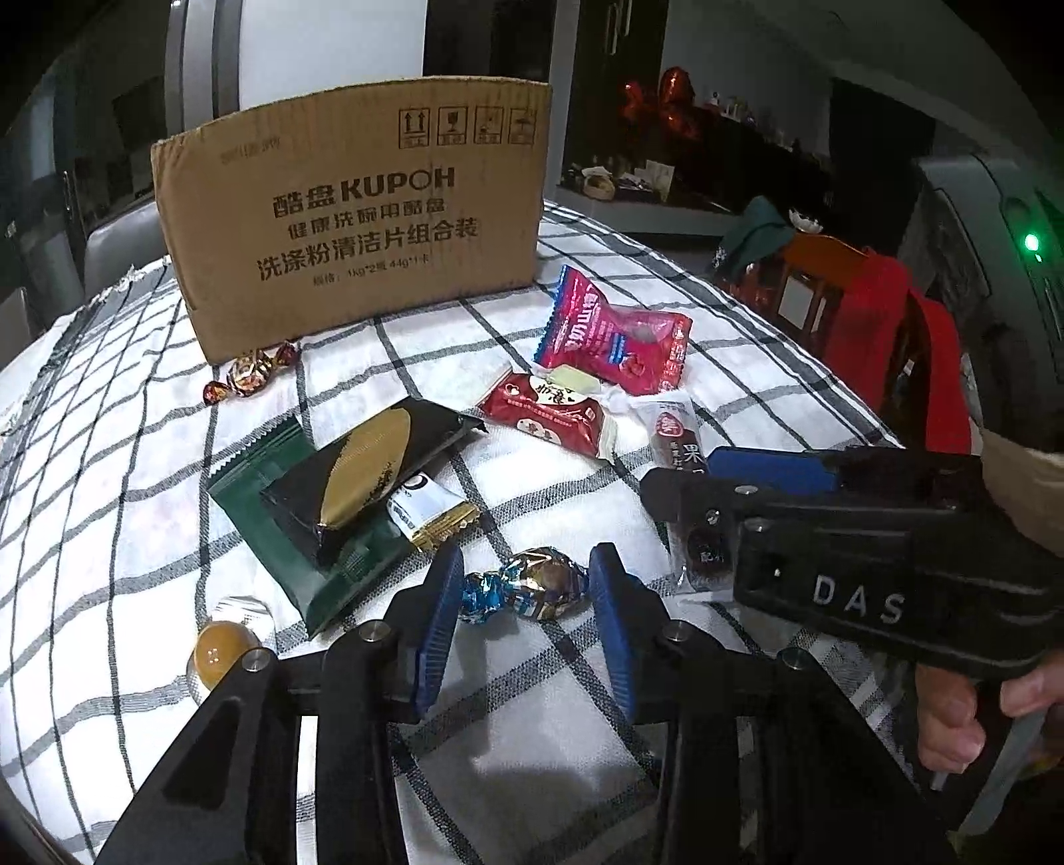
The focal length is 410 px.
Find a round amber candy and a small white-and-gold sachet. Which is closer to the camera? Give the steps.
Round amber candy: pixel (223, 653), depth ≈ 8.9 cm
Small white-and-gold sachet: pixel (433, 510), depth ≈ 13.3 cm
Depths: 8.9 < 13.3
Closer: round amber candy
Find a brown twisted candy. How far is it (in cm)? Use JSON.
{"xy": [253, 376], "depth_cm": 18.1}
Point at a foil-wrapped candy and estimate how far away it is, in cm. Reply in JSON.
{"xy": [532, 589], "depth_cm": 11.4}
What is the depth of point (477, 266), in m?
0.25
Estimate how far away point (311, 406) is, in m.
0.18
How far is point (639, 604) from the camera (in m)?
0.09
